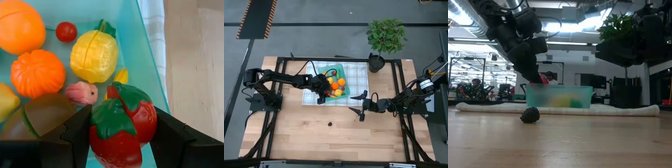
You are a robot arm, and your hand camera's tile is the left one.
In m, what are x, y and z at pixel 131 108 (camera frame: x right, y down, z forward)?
(0.010, 0.013, 0.077)

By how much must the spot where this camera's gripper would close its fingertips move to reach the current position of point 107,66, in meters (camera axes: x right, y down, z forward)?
(-0.010, -0.037, 0.036)

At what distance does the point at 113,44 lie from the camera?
0.497 feet

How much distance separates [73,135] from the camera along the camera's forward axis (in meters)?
0.062

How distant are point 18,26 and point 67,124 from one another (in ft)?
0.411

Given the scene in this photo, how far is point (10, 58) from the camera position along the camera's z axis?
177 mm

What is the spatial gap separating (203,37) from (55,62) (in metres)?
0.206

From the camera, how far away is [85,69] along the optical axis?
14.4 centimetres

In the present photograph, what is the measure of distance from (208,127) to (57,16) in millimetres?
228

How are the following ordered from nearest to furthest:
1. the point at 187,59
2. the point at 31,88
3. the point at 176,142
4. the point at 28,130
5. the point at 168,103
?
1. the point at 176,142
2. the point at 28,130
3. the point at 31,88
4. the point at 168,103
5. the point at 187,59

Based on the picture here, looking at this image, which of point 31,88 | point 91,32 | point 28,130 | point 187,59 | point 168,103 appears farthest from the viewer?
point 187,59

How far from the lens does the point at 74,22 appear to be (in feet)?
0.657

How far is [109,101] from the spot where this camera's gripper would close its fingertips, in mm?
27

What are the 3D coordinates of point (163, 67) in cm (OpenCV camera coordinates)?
(6.3, -2.0, 18.9)

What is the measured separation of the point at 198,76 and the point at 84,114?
17.4 cm

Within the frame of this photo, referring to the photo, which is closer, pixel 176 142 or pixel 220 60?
pixel 176 142

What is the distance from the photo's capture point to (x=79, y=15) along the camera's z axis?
193 mm

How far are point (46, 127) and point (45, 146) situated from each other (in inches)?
3.15

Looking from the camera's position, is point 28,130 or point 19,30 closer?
point 28,130

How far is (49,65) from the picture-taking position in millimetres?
145

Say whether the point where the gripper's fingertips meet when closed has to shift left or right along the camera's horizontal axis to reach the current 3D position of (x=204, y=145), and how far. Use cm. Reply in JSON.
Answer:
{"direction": "right", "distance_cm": 2.5}

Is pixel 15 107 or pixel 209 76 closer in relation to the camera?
pixel 15 107

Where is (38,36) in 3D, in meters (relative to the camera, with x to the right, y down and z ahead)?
(-0.078, -0.050, 0.157)

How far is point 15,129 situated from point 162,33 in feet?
0.649

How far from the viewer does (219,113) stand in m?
0.187

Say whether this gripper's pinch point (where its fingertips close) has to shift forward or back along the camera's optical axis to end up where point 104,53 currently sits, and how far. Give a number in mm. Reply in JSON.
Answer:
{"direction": "forward", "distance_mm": 33}

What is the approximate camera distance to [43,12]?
182mm
